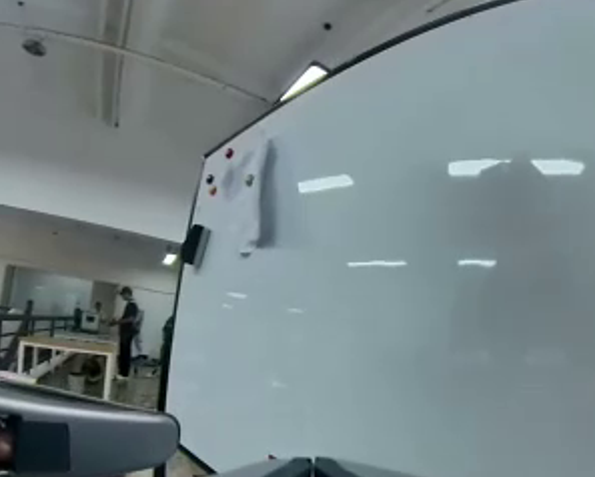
Where along the depth axis is pixel (447, 291), counting from the camera? No need to be exact.
Answer:
13in, roughly.
Which has the larger distance to the camera, pixel (259, 277) or pixel (349, 43)?
Answer:
pixel (349, 43)
depth from camera for pixel (389, 159)
No need to be exact.
Answer:
Depth: 18in.
Is pixel (231, 405) in excess of 40in from the lens?
Answer:
No.
Kindly provide the distance between pixel (575, 437) and pixel (389, 159). No need to be exact.
Answer:
Estimated: 17in.
is pixel (241, 391) nearer to camera compared to pixel (575, 437)
Answer:
No.
Please give distance of pixel (241, 391) from pixel (259, 277). No need to be exact.
Answer:
It's about 9in.
